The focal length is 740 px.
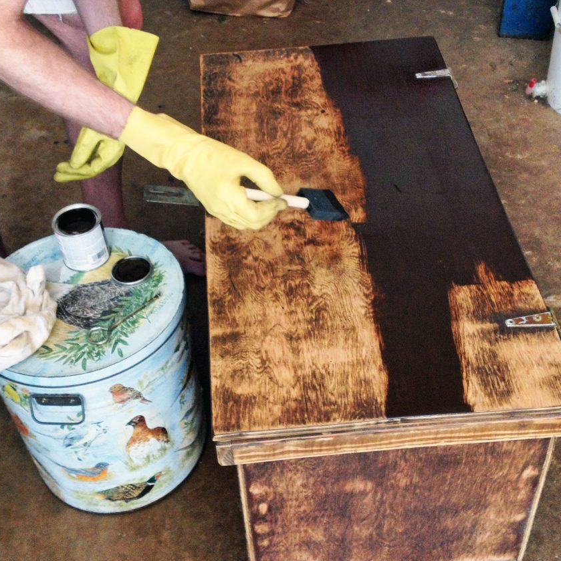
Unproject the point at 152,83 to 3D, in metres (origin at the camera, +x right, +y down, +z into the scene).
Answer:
(-0.48, -0.74, 2.81)

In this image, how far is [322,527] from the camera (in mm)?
1348

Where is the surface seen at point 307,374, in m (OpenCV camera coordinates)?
(0.04, 0.15, 1.20)

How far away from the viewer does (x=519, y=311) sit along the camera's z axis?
1278mm

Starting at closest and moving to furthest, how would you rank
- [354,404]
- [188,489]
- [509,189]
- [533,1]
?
1. [354,404]
2. [188,489]
3. [509,189]
4. [533,1]

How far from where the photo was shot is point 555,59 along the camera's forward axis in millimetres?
2513

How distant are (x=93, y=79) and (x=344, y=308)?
598mm

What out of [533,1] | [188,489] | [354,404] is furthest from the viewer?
[533,1]

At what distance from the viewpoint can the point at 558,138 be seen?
97.1 inches

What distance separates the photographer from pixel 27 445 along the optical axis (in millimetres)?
1510

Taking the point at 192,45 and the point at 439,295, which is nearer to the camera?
the point at 439,295

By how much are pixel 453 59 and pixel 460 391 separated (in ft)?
6.57

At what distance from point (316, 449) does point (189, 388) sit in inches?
17.3

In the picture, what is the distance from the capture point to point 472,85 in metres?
2.71

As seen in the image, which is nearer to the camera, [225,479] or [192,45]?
[225,479]

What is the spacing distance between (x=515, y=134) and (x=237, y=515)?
5.30ft

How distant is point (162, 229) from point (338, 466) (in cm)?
118

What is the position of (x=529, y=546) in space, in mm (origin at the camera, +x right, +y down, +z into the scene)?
(509, 543, 1498)

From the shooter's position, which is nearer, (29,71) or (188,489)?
(29,71)

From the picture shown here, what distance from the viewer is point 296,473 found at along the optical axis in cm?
125

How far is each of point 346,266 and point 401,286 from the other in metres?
0.11

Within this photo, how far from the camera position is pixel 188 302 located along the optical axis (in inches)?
79.3

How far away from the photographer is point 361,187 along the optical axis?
5.08ft
